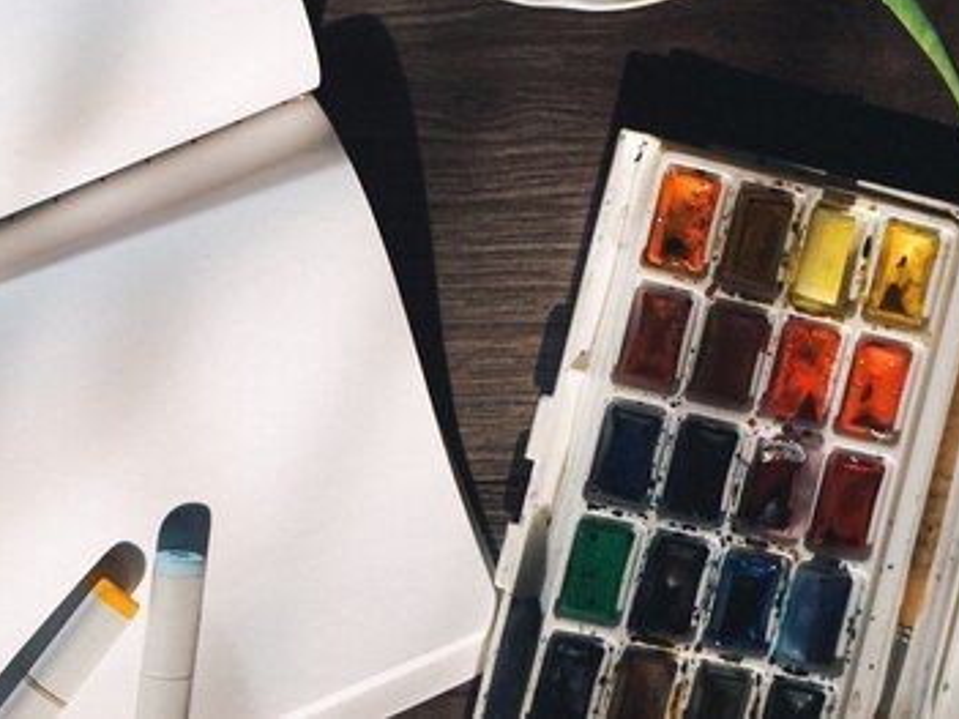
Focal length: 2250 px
the pen cap @ (x=173, y=616) z-depth: 606 mm
camera depth of the surface at (x=531, y=140): 635 mm
depth at the surface at (x=725, y=255): 606 mm
depth reading for the surface at (x=143, y=384): 606 mm
camera depth of the surface at (x=755, y=534): 612 mm
